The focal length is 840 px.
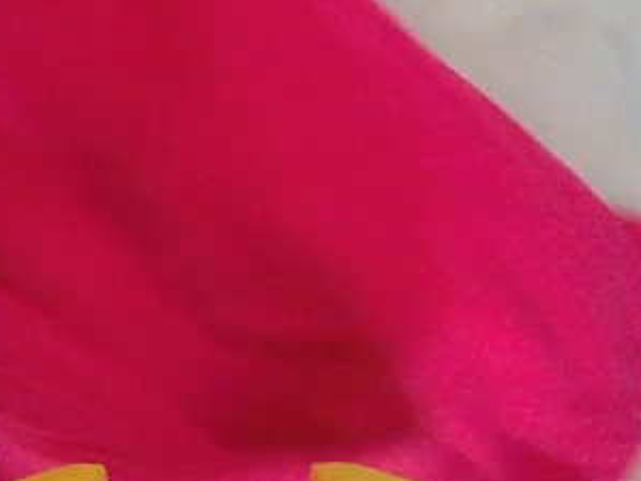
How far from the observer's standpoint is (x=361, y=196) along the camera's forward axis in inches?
9.50

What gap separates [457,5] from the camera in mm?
255

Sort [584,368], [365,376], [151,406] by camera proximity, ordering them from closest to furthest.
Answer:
[151,406] < [365,376] < [584,368]

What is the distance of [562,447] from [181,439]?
0.145 metres

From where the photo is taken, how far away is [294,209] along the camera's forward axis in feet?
0.749

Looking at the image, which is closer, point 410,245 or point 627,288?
point 410,245

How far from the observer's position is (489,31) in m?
0.263

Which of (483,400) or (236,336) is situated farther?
(483,400)

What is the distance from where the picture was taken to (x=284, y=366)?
236 millimetres

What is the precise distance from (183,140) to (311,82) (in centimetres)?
4.1

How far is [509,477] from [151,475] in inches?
5.13

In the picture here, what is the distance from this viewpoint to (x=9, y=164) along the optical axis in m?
0.188

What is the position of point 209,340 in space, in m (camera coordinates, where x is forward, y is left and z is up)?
(0.223, 0.030, -0.026)

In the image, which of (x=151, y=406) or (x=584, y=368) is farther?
(x=584, y=368)

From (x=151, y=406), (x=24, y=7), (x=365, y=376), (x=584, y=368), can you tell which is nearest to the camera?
(x=24, y=7)

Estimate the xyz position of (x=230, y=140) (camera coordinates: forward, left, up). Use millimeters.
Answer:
(216, 24, 26)

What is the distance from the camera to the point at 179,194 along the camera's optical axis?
8.29 inches

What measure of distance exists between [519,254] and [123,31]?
14.7 cm

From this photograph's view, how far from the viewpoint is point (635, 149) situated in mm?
308

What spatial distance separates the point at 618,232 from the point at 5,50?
0.711 feet

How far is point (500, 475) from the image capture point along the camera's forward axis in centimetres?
28.9

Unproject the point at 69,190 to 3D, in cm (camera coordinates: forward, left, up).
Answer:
(19.8, 6.1, 1.2)

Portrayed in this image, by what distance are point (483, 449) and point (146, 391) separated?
0.395ft
